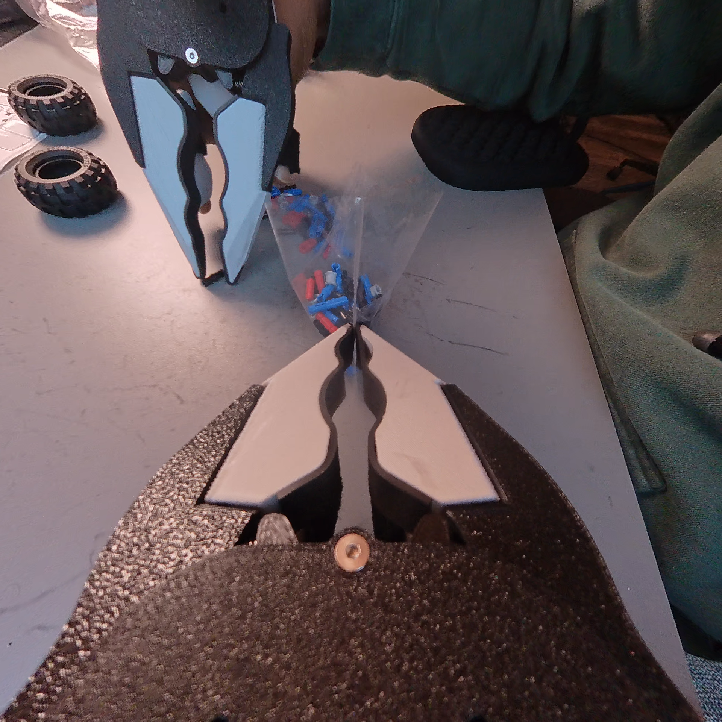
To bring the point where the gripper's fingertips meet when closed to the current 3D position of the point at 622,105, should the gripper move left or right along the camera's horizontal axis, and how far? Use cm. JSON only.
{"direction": "right", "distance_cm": 25.4}

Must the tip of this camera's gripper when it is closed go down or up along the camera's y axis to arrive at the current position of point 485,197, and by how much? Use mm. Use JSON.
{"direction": "up", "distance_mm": 143}

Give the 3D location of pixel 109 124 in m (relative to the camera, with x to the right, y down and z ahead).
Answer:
(-0.232, -0.219, 0.280)

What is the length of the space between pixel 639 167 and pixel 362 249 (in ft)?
7.649

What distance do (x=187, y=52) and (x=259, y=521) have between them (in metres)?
0.211

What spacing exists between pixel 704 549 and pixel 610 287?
0.530 feet

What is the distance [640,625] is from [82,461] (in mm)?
282

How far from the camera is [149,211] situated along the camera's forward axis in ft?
0.771

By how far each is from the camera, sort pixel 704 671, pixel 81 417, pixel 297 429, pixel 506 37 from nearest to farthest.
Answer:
pixel 297 429 → pixel 81 417 → pixel 704 671 → pixel 506 37

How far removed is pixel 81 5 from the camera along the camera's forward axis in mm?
308

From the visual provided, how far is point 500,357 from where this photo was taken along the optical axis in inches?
8.20

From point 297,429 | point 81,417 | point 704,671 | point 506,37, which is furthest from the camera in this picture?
point 506,37

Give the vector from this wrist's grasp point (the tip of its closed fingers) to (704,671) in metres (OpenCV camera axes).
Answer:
(0.222, 0.215, 0.044)

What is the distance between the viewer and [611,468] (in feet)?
0.589

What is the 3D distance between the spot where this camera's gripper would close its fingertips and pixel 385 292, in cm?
7.3

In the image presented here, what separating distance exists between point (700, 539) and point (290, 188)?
14.18 inches

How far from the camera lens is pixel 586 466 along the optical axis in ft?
0.585

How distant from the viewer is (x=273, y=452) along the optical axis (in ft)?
0.245

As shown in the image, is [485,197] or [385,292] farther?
[485,197]

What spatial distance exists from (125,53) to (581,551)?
10.29 inches

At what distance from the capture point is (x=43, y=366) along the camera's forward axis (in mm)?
171

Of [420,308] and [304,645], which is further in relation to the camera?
[420,308]

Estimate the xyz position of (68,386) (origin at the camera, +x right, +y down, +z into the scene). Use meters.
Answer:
(-0.161, 0.014, 0.167)

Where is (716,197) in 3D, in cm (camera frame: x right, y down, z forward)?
(21.3, -9.8, 18.1)

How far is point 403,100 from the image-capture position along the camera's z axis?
1.197 feet

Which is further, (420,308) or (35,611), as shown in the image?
(420,308)

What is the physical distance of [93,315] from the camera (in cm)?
18.9
